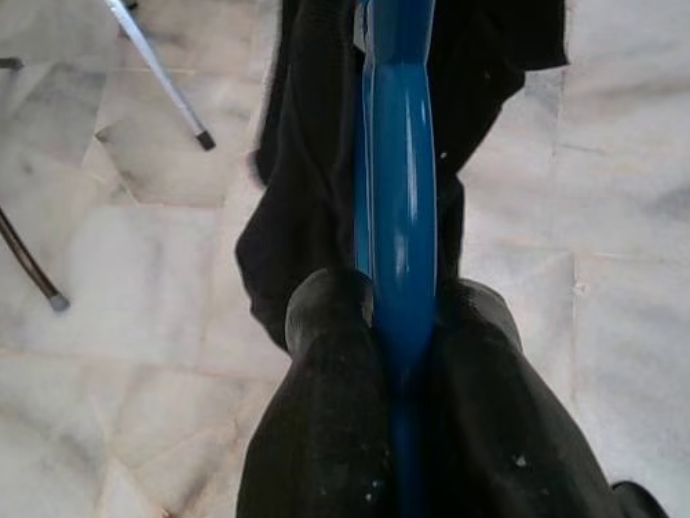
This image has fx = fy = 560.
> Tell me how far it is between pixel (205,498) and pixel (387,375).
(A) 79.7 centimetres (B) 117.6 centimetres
A
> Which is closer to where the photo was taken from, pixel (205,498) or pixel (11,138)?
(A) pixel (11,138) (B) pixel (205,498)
B
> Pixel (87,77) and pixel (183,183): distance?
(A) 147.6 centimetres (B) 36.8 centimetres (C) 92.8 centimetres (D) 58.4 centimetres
B
